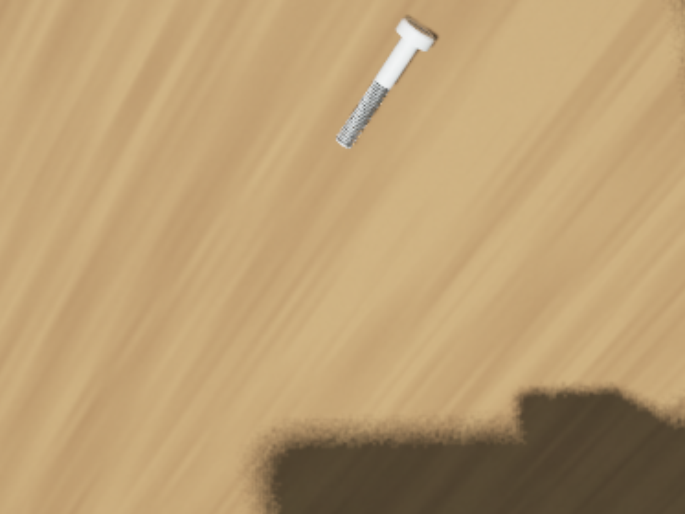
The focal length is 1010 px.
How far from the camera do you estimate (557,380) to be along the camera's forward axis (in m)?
0.180

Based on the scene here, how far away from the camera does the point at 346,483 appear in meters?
0.193

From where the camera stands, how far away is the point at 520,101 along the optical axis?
156 millimetres

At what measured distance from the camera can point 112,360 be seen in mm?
182

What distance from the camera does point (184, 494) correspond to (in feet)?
0.642

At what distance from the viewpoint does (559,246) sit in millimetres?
167

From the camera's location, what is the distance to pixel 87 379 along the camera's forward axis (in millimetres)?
184

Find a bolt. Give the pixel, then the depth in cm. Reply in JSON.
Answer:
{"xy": [386, 78], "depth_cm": 15.1}
